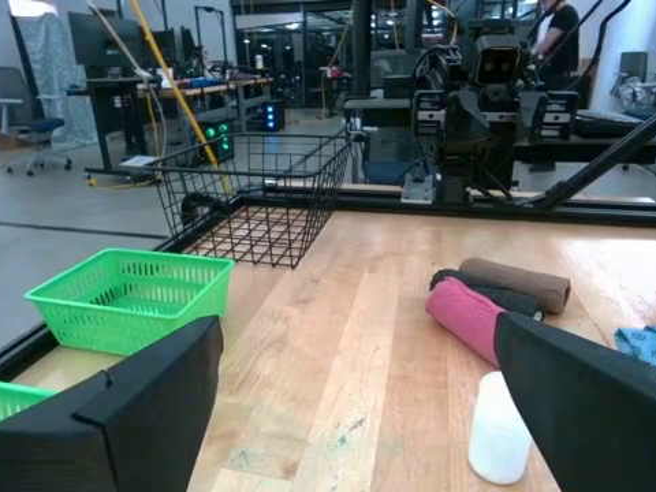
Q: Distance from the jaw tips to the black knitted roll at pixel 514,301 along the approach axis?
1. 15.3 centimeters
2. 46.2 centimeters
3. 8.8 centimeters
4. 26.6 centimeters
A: 4
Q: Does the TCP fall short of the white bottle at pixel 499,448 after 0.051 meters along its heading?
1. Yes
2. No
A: 1
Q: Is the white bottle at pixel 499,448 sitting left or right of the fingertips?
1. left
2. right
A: 2
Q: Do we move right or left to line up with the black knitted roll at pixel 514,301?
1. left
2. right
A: 2
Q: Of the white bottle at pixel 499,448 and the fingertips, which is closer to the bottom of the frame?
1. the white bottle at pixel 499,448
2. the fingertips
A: 1
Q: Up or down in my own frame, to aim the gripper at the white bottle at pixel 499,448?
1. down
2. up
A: 1
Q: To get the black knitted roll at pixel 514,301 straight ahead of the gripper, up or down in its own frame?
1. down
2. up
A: 1
